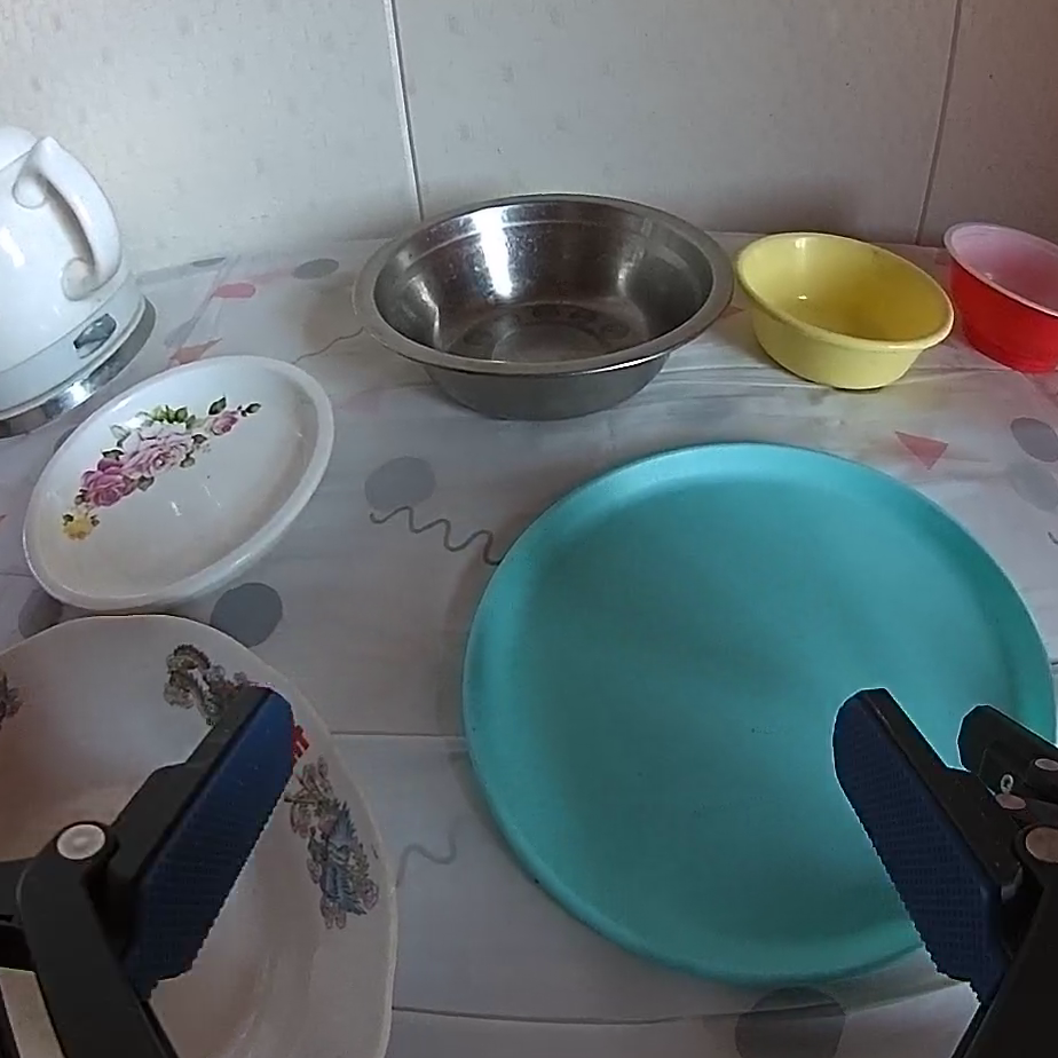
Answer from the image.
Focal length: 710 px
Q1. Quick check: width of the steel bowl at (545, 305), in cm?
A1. My estimate is 16.2 cm.

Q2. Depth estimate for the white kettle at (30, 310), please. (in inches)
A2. It's about 11.8 in away.

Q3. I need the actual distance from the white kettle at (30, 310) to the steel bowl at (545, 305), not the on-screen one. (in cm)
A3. 30.0 cm or so.

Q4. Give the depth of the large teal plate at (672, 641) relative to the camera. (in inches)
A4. Around 9.2 in.

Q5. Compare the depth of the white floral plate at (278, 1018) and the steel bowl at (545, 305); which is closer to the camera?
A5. That's the white floral plate.

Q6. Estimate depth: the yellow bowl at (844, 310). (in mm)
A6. Around 369 mm.

